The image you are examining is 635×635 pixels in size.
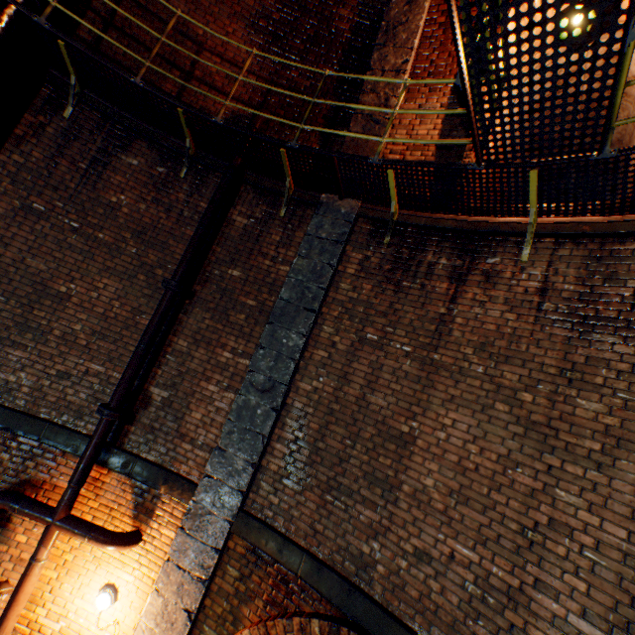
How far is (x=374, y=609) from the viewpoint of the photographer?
3.44 meters

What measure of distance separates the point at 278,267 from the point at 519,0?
156 inches

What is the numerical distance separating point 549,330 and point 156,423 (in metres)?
5.46

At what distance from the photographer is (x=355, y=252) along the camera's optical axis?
5.10 m

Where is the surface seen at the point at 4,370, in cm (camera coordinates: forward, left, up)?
(466, 459, -78)

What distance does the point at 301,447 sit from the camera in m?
4.45

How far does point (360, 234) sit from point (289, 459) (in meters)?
3.59

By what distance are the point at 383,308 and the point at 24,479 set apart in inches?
227

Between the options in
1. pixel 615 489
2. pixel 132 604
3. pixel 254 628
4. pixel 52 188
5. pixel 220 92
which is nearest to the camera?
pixel 615 489

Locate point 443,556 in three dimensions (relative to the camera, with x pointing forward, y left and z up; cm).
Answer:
(340, -134, -256)

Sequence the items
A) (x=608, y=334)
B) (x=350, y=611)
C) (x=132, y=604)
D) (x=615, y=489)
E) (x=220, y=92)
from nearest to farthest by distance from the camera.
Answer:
(x=615, y=489) < (x=608, y=334) < (x=350, y=611) < (x=132, y=604) < (x=220, y=92)

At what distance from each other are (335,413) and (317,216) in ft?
10.2

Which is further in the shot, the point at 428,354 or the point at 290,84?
the point at 290,84

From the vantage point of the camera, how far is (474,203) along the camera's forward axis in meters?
4.21

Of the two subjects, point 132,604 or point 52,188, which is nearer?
point 132,604

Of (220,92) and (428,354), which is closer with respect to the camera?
(428,354)

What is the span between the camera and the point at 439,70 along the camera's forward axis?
17.0 ft

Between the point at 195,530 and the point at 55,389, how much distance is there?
2.97 metres

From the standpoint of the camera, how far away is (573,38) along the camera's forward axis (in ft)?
7.42

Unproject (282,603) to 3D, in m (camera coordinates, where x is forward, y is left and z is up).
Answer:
(3.94, 0.44, -3.55)

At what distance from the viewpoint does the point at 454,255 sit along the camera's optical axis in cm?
453

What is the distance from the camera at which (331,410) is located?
4.47 m

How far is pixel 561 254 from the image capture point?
385 centimetres
